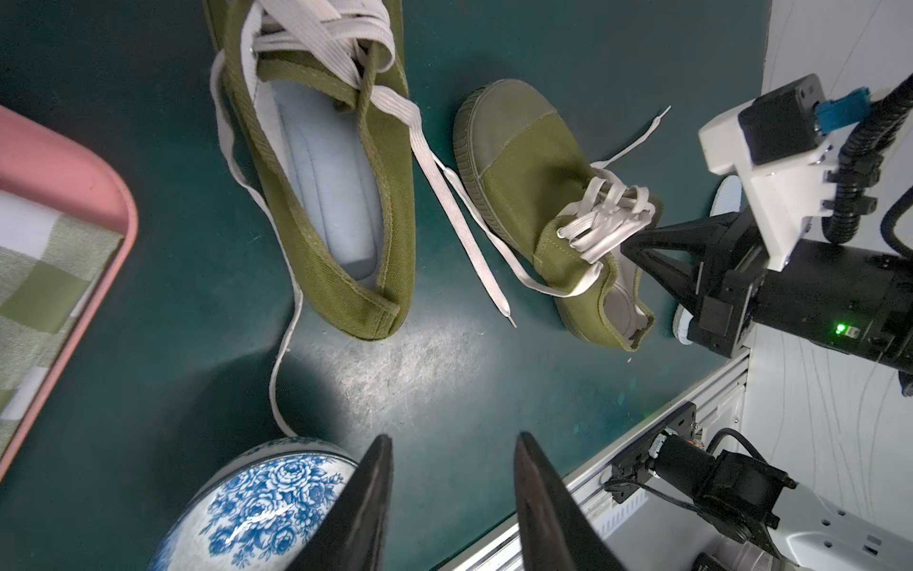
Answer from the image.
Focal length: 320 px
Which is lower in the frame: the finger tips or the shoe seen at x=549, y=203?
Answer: the finger tips
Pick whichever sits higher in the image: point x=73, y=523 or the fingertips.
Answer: the fingertips
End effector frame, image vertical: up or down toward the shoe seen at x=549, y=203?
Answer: up
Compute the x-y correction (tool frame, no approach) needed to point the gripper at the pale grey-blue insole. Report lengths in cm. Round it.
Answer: left by 7 centimetres, up by 5 centimetres
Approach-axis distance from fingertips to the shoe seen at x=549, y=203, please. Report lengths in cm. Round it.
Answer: 18 centimetres
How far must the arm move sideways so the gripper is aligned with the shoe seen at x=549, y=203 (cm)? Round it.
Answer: right by 8 centimetres
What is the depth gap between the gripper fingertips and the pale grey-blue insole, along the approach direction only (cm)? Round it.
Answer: 14 centimetres
